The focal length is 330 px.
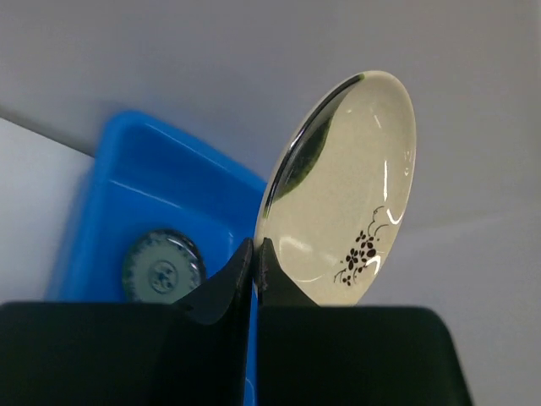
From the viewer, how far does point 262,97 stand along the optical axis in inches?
15.33

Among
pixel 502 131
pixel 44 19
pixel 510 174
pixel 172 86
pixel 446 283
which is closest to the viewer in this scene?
pixel 44 19

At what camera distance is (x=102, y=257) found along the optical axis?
47.0 centimetres

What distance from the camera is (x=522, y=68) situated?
35.1 cm

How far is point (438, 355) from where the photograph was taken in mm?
31

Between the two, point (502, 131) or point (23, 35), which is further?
point (502, 131)

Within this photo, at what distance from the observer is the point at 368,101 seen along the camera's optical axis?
0.167 m

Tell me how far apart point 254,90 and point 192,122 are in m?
0.103

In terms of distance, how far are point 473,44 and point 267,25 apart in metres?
0.206

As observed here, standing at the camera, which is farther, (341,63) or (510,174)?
(510,174)

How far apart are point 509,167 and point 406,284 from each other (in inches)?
14.65

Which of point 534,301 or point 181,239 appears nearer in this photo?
point 181,239

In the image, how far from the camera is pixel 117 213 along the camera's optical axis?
0.504m

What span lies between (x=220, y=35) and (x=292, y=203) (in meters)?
0.227

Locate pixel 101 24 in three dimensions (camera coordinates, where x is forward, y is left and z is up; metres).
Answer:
(0.302, 0.155, 0.167)

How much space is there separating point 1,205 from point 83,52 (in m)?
0.215

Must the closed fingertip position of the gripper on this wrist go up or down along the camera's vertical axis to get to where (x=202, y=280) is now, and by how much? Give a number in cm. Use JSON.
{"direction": "down", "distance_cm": 11.2}

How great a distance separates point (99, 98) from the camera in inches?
15.50

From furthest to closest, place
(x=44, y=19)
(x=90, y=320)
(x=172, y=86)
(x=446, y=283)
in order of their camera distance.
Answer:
(x=446, y=283)
(x=172, y=86)
(x=44, y=19)
(x=90, y=320)

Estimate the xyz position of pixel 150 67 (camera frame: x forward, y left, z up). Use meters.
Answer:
(0.349, 0.127, 0.147)

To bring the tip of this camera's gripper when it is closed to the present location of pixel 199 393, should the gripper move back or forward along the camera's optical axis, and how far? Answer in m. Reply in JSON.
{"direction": "back", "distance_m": 0.101}

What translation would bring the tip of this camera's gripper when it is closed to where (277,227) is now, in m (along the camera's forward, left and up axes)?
(0.009, -0.009, 0.006)

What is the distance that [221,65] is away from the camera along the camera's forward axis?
13.61 inches

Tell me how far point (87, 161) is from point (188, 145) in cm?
17.0

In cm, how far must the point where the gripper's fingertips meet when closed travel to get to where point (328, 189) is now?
5.3

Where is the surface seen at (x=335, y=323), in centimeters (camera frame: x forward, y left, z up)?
(3.3, -0.6, -1.2)

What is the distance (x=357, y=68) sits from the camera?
34.6 cm
